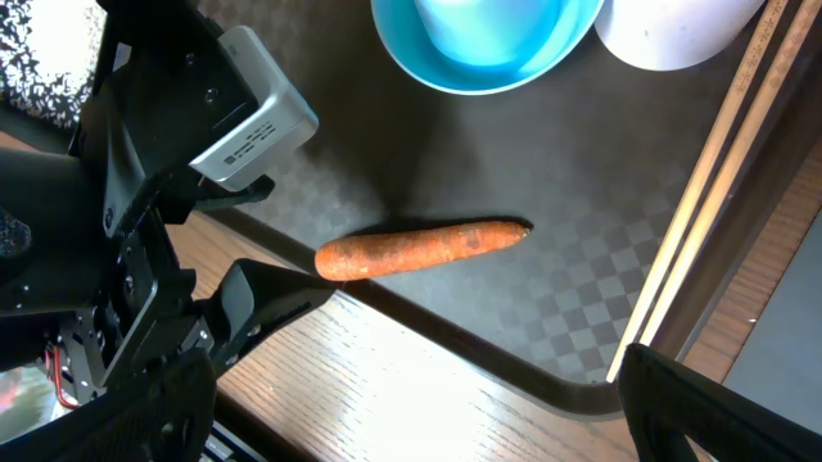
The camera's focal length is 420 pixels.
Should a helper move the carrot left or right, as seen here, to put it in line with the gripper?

right

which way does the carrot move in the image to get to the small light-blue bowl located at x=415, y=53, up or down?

up

